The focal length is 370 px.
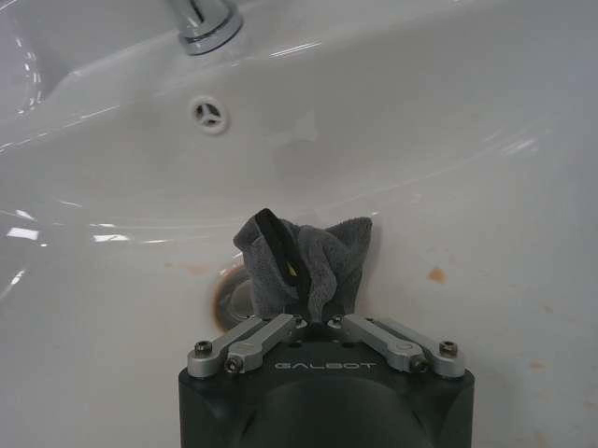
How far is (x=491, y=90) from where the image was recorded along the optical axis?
199mm

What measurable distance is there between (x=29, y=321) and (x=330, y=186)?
0.278 metres

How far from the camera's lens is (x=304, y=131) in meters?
0.247

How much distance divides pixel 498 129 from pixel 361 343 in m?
0.150

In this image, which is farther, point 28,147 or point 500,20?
point 28,147

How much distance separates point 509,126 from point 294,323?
0.164m

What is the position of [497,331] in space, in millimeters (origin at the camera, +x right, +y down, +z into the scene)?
(109, 56, 192)

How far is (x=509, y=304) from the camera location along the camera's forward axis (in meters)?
0.195

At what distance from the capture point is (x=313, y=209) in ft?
0.910

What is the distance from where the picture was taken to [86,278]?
32.1 centimetres

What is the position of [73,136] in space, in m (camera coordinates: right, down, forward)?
(-0.178, -0.073, 0.294)

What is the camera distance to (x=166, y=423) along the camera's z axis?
242 millimetres

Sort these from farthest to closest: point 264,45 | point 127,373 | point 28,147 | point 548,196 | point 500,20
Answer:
point 28,147 > point 127,373 > point 264,45 > point 548,196 > point 500,20

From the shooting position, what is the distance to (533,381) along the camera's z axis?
6.95 inches

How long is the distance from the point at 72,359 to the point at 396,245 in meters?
0.268

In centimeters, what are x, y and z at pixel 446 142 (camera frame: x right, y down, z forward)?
(9.3, -5.2, 22.2)

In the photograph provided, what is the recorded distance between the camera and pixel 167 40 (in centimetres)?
30.3

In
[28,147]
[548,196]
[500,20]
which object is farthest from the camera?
[28,147]

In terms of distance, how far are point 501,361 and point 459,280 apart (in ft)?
0.157

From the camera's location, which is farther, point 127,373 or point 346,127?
point 127,373

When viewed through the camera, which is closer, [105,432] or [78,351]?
[105,432]

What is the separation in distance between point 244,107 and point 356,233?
11.3 centimetres

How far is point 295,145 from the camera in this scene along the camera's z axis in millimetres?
256
